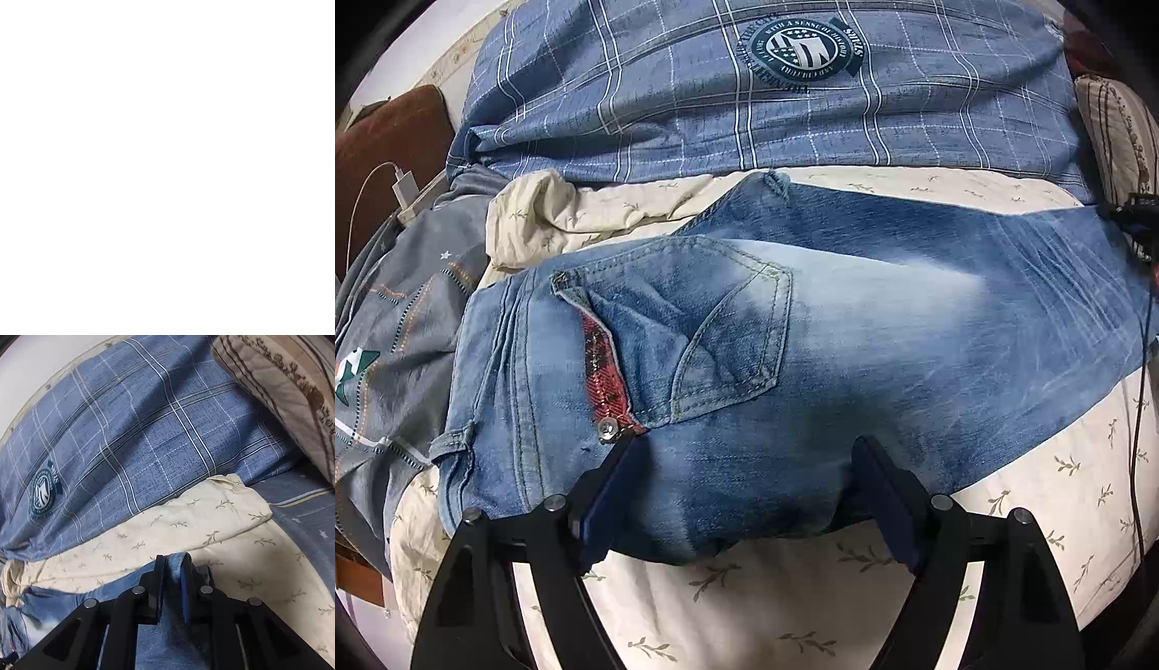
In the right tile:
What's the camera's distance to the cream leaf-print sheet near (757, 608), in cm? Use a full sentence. The distance between the lens and the cream leaf-print sheet near (757, 608) is 10.3 cm.
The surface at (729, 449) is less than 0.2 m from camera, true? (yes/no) yes
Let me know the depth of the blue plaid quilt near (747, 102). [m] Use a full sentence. The blue plaid quilt near (747, 102) appears at a camera distance of 0.284 m.
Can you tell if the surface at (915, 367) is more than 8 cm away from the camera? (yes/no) yes
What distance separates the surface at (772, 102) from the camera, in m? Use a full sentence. From the viewpoint of this photo, the surface at (772, 102) is 0.283 m away.
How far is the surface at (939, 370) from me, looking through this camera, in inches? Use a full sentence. Along the camera's viewing axis, the surface at (939, 370) is 5.5 in out.
